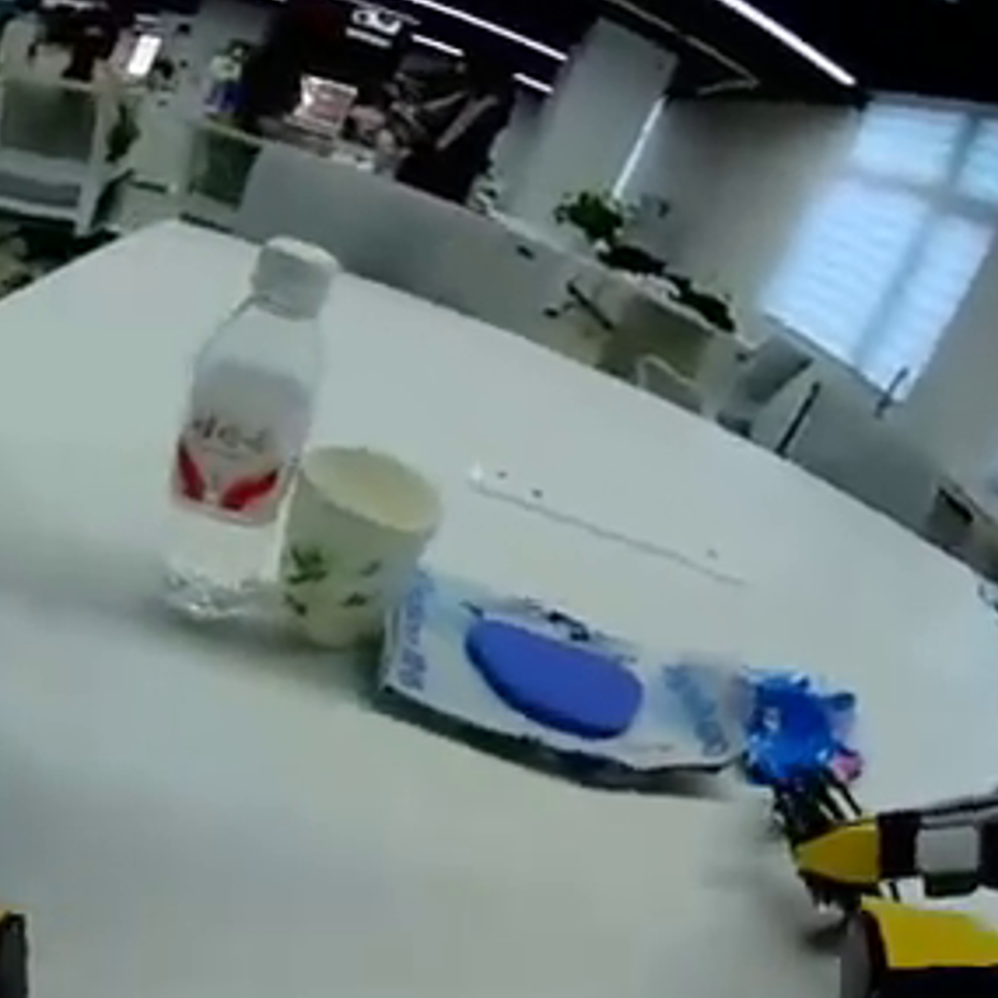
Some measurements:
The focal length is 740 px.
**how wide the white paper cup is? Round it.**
6cm

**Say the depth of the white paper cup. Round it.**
35cm

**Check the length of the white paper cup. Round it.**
10cm

